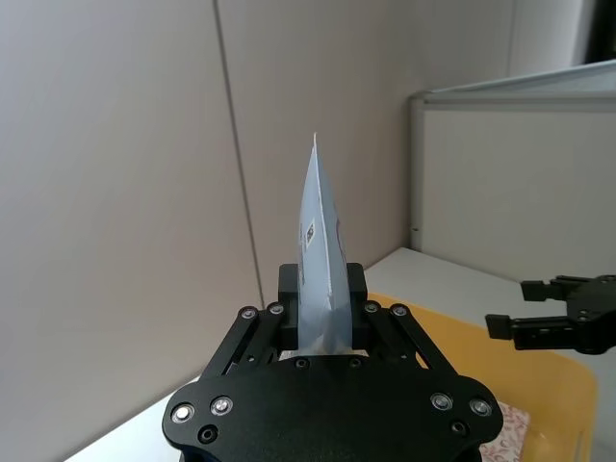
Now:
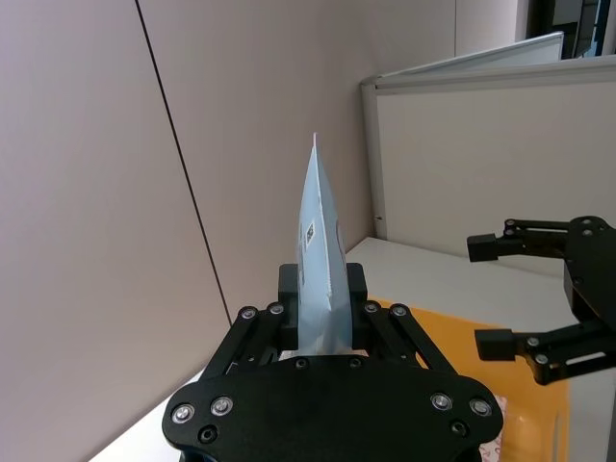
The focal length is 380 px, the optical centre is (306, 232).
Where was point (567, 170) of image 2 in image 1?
[613, 198]
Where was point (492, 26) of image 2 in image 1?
[547, 48]
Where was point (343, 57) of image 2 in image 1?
[395, 71]
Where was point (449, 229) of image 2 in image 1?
[484, 247]
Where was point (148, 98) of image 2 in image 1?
[217, 99]
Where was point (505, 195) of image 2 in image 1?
[546, 218]
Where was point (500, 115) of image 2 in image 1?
[547, 139]
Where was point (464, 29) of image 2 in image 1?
[518, 50]
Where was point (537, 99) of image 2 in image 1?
[587, 125]
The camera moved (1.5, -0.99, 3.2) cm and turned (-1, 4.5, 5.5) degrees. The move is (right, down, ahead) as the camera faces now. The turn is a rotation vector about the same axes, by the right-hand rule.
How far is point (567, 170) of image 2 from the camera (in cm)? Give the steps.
Match in image 1: (613, 198)
Lens distortion: small
Without the rotation = (613, 198) rotated by (1, -4.5, -5.5) degrees = (563, 167)
Shift in x = 563 - 567 = -4 px, too small to triangulate
Depth ~ 59.8 cm
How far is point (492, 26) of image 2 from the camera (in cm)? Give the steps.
Match in image 1: (547, 48)
Lens distortion: small
Without the rotation = (547, 48) rotated by (1, -4.5, -5.5) degrees = (491, 28)
Shift in y = 28 - 26 = 2 px, too small to triangulate
Depth ~ 122.6 cm
